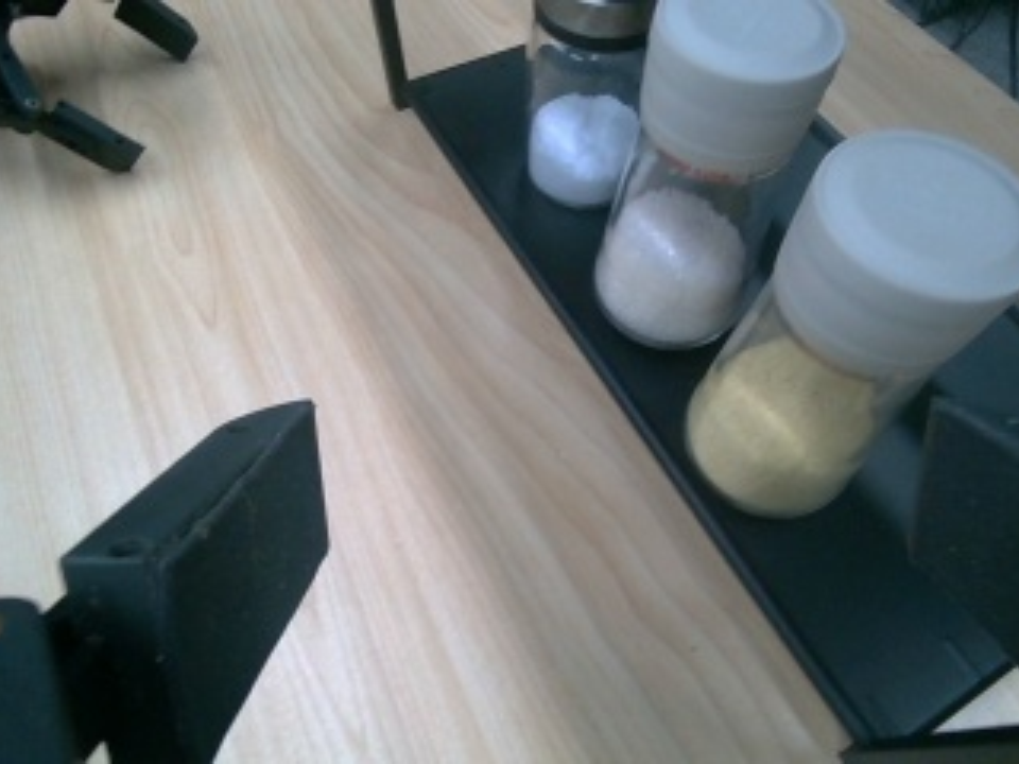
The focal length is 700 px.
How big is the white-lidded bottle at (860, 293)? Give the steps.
Real span ≈ 13.4 cm
Edges: (700, 469), (986, 156)
Span in pixels = √((986 − 700)² + (469 − 156)²) = 424 px
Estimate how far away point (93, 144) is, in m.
0.326
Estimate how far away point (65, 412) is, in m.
0.281
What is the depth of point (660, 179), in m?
0.230
